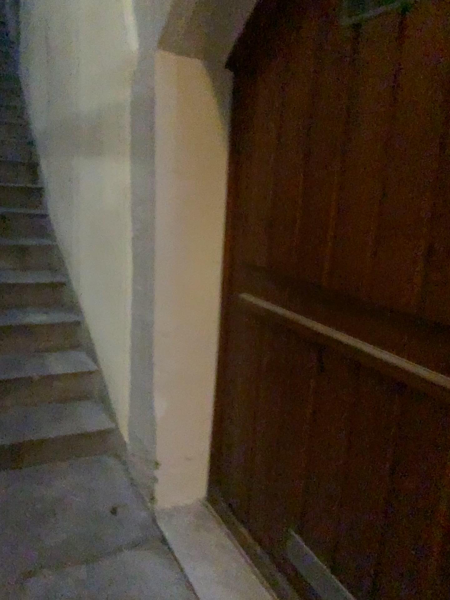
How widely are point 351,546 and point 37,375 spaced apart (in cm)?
185

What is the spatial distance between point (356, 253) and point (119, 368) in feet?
4.56

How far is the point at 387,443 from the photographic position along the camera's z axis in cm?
115

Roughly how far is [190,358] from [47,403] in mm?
1008

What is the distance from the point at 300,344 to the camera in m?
1.43

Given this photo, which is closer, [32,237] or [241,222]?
[241,222]

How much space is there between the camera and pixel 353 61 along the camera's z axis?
1203 millimetres

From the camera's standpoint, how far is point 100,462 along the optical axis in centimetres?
228

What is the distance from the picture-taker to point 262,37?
1566 millimetres

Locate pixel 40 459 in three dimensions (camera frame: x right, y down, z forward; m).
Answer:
(-0.83, 0.75, 2.25)

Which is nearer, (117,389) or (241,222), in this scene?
(241,222)

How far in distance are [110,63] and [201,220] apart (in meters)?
0.83

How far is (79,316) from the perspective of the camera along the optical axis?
2.83 meters

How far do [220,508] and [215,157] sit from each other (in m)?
1.33

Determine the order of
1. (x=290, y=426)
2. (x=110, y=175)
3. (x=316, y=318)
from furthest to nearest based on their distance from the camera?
(x=110, y=175)
(x=290, y=426)
(x=316, y=318)

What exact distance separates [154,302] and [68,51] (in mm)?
1767

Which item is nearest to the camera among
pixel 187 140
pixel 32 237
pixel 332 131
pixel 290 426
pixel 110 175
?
pixel 332 131

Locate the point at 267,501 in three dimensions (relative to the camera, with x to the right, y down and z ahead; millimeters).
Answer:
(140, 676, 1625)

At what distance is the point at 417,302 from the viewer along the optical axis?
3.50 ft

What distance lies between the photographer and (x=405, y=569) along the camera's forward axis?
112 centimetres

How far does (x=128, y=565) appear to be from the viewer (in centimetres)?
171

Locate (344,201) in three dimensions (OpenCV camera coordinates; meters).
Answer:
(0.30, -0.23, 1.25)

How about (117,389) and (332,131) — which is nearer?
(332,131)
